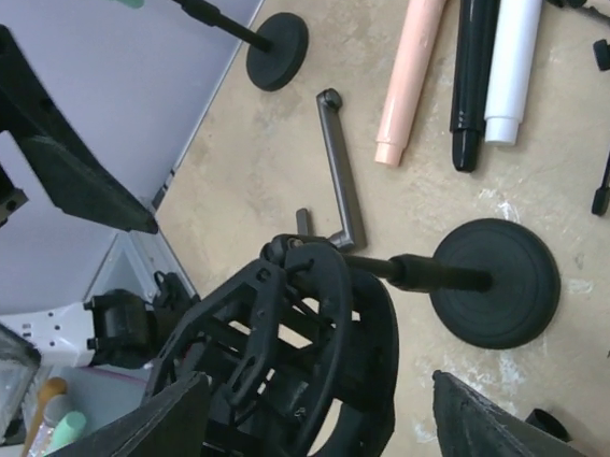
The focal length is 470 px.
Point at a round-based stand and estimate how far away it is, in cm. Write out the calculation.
Location: (498, 317)
Opposite edges: (490, 347), (501, 220)
Size in the image = sqrt((501 - 490)^2 + (347 - 220)^2) = 127 px
True size ≈ 10.4 cm
Distance from the camera = focal length * true size / size in the image = 470 * 10.4 / 127 = 38.5 cm
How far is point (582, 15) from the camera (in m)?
0.35
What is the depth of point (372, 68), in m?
0.48
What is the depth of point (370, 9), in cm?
48.2
